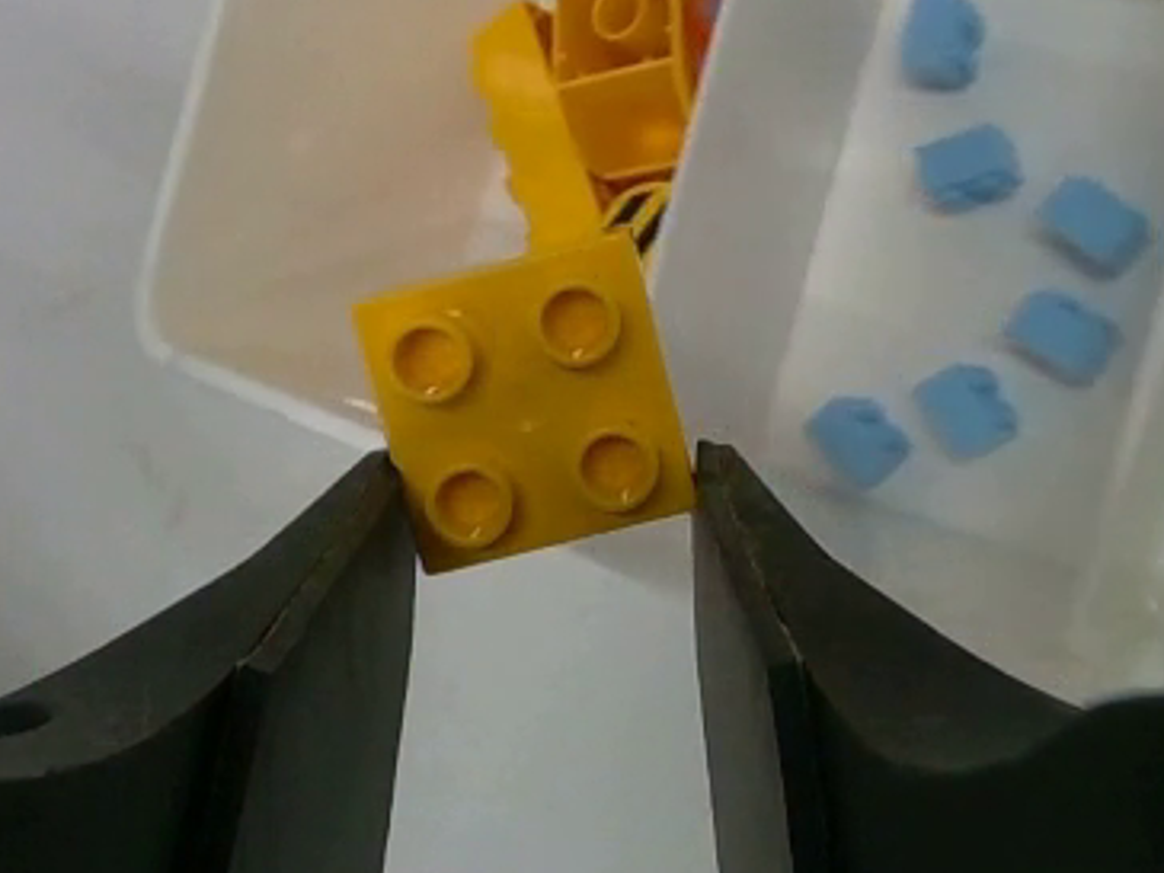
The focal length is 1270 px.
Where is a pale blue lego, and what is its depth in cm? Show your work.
Pixel: (855, 433)
Endpoints: (826, 403), (887, 473)
Apparent size = sqrt((887 - 826)^2 + (473 - 403)^2) = 93 px
True size: about 1.9 cm
Distance = focal length * true size / apparent size = 1270 * 1.9 / 93 = 25.9 cm
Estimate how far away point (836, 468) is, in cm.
26.8
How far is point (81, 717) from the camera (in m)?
0.07
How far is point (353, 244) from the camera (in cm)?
30.8
